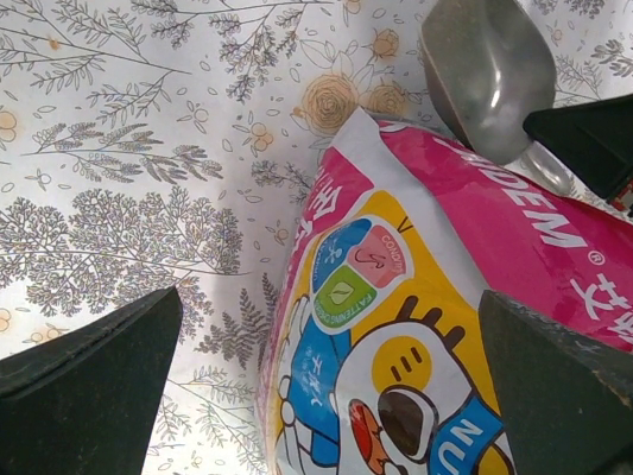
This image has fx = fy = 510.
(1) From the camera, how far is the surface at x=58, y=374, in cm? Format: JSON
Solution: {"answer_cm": 8.6}
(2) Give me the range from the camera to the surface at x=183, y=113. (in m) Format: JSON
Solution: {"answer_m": 0.314}
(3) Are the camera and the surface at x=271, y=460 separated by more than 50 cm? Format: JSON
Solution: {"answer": false}
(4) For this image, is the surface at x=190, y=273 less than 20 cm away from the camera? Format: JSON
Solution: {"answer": false}
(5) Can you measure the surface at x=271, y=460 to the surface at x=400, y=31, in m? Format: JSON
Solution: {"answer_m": 0.282}
